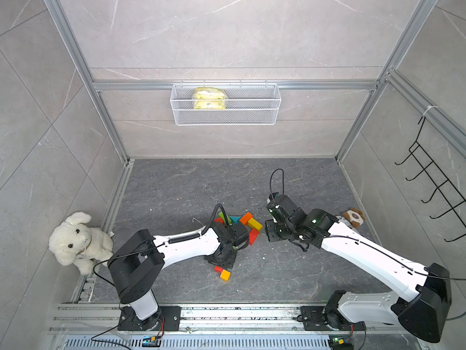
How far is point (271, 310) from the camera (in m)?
0.777
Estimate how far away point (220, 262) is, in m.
0.741
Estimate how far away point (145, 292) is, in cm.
47.6
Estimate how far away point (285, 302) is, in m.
0.800
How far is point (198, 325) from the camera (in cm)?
74.4
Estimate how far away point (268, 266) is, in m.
0.866
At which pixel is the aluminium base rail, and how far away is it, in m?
(81, 327), 0.736 m
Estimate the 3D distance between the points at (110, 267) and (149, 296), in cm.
15.5
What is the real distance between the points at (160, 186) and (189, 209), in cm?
20.8
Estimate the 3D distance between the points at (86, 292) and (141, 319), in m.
0.350
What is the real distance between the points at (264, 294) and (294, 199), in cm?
45.4
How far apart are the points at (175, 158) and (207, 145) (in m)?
0.198
